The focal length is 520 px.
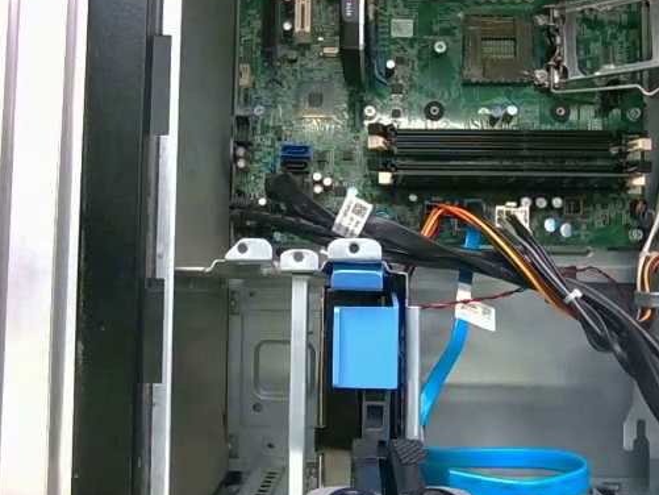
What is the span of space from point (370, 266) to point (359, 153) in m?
0.16

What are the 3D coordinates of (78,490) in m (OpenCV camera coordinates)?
(-0.073, 0.071, 0.152)

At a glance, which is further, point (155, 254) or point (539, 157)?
point (539, 157)

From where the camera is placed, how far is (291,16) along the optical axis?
31.6cm

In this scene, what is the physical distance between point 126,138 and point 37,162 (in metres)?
0.23

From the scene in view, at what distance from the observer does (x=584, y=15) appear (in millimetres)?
308

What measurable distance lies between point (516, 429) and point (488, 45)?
23.4cm

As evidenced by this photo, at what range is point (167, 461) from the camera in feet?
0.52

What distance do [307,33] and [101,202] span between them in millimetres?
194

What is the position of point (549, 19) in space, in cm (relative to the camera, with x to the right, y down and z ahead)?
(13.2, -13.7, 30.9)

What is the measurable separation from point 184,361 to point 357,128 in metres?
0.17

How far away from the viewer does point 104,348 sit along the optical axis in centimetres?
15.5

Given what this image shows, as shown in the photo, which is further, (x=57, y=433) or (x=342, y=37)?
(x=57, y=433)

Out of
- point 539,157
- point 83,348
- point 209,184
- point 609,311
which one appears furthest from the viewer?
point 539,157

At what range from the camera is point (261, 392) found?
31.9 centimetres

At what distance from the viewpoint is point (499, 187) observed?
0.962 feet

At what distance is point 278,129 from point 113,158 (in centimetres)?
16.6

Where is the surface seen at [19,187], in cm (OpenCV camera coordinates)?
(-20.2, -3.9, 34.8)

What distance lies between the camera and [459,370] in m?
0.32

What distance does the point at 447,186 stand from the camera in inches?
11.82

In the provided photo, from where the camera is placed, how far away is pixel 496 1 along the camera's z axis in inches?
12.32

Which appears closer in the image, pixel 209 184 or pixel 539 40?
pixel 209 184

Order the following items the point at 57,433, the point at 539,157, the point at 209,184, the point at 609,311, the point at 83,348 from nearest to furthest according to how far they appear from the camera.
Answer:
the point at 83,348 → the point at 609,311 → the point at 209,184 → the point at 539,157 → the point at 57,433
